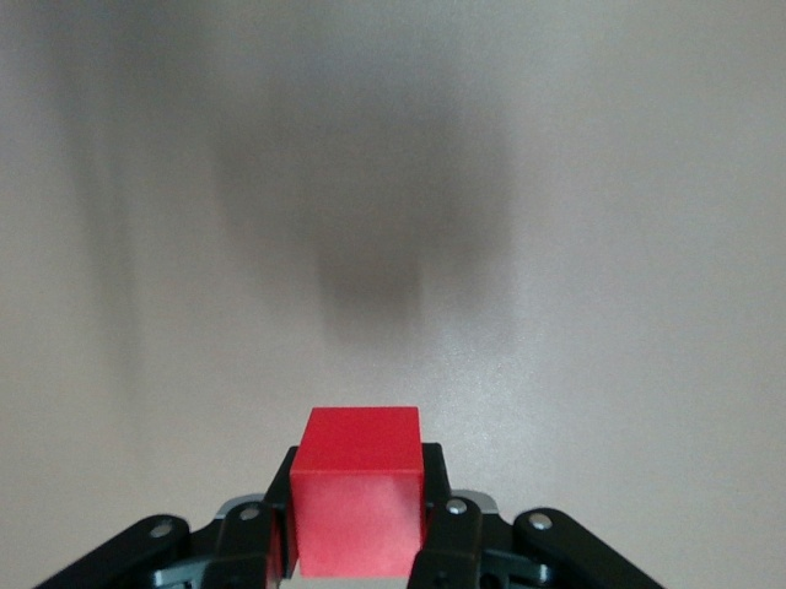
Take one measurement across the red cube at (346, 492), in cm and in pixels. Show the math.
Real span ≈ 3.7 cm
Edge pixels: (288, 494), (424, 491)
Apparent span = √((424 − 288)² + (494 − 491)²) = 136 px
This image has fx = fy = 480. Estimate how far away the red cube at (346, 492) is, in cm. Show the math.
Depth = focal length × real span ÷ apparent span = 480 × 3.7 ÷ 136 = 13.1 cm
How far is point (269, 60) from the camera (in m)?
0.229
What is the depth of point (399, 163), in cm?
23.1
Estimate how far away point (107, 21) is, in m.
0.232
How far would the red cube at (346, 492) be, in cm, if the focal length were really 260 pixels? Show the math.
Depth = focal length × real span ÷ apparent span = 260 × 3.7 ÷ 136 = 7.1 cm
